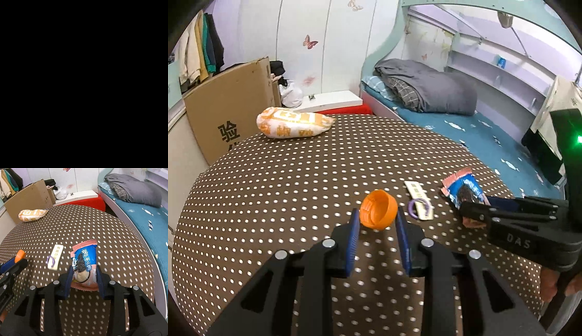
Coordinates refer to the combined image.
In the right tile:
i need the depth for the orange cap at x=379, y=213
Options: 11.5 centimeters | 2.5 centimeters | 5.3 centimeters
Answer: 11.5 centimeters
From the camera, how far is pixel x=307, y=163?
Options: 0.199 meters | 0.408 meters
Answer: 0.199 meters
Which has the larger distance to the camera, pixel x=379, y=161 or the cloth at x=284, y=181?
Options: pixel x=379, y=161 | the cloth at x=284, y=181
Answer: pixel x=379, y=161
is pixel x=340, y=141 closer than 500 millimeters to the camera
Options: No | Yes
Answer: Yes
